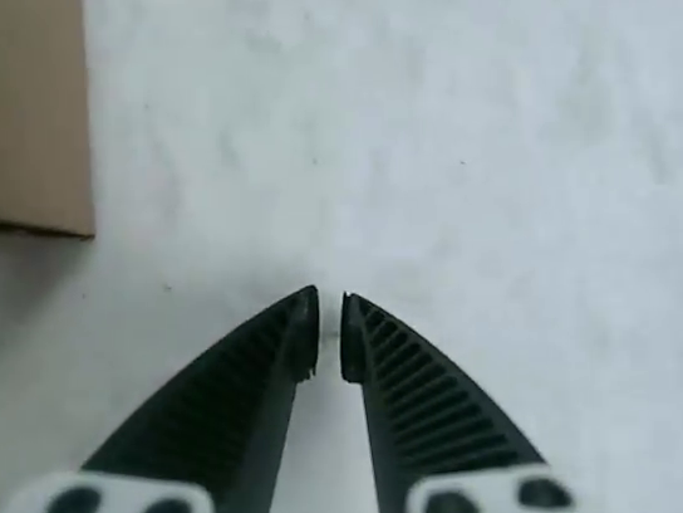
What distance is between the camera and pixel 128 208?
15.1 cm

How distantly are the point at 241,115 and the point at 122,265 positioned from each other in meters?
0.05

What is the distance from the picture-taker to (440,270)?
0.15 meters

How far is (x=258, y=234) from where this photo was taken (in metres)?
0.15

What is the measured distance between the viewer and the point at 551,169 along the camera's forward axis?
0.15 meters

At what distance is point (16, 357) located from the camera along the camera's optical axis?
0.15 metres

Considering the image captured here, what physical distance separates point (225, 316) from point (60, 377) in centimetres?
4.3

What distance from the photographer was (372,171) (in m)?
0.15

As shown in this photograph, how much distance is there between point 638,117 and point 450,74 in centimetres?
5.4

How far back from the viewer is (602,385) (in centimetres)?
14.7

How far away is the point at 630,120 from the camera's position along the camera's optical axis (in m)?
0.15

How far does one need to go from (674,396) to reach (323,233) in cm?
10.3

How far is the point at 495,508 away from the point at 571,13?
0.453 feet

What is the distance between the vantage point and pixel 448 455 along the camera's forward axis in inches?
3.57

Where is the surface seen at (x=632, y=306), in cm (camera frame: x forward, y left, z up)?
(14.9, -7.8, -1.3)

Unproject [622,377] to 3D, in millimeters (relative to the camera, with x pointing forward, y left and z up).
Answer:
(147, -74, -32)

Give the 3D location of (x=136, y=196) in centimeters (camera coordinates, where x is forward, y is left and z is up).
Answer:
(15.1, 5.4, 1.6)

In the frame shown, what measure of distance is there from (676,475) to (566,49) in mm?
116
